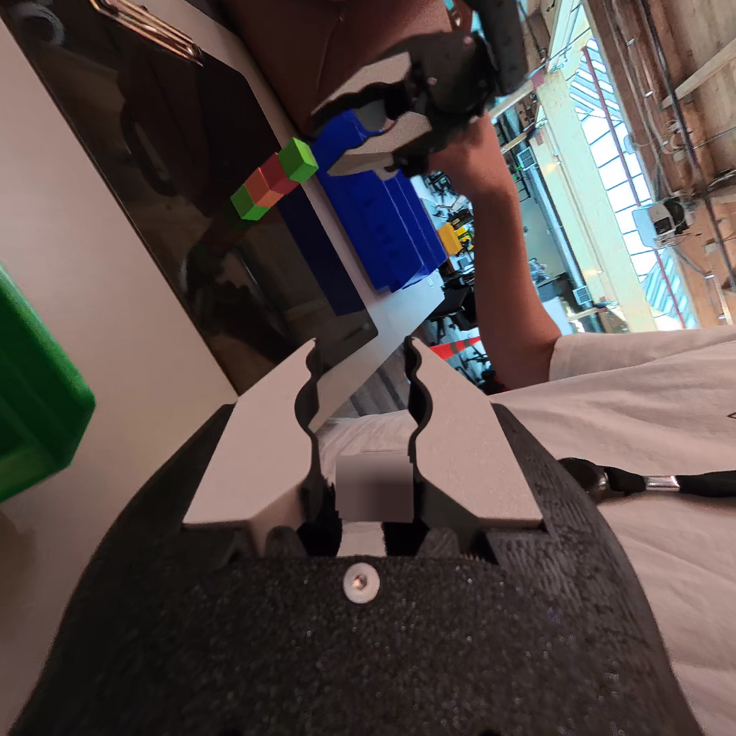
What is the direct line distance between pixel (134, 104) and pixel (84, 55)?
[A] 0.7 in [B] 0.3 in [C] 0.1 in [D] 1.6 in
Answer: D
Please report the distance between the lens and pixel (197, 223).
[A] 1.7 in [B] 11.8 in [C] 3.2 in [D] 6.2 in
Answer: B
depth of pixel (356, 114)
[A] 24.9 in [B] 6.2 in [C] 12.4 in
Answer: C
